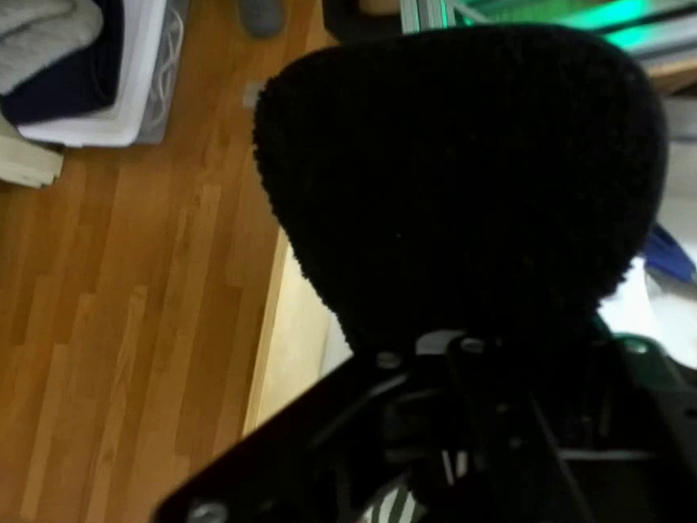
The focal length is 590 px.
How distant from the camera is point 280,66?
151.5 centimetres

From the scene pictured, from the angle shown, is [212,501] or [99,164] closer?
[212,501]

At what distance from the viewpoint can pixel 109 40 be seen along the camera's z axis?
5.065 feet

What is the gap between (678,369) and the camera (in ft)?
0.391

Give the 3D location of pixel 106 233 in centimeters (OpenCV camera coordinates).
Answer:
(-66.9, -7.7, 172.4)

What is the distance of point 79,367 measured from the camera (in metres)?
1.713

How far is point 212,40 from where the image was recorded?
5.311 ft

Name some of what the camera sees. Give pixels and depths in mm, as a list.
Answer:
- wooden floor [157, 329]: 1613 mm
- white plastic bin [147, 58]: 1563 mm

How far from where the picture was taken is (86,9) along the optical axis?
4.896ft

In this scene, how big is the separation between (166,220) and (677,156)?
1470 millimetres

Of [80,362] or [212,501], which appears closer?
[212,501]

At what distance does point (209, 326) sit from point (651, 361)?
149.0 cm

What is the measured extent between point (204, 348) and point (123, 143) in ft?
1.867

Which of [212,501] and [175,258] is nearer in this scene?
[212,501]

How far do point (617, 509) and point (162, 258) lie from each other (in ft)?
5.368

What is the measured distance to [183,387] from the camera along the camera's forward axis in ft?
5.113

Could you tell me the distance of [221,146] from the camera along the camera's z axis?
1.579 metres

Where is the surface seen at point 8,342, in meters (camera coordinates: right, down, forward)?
(-0.988, 0.237, 1.844)
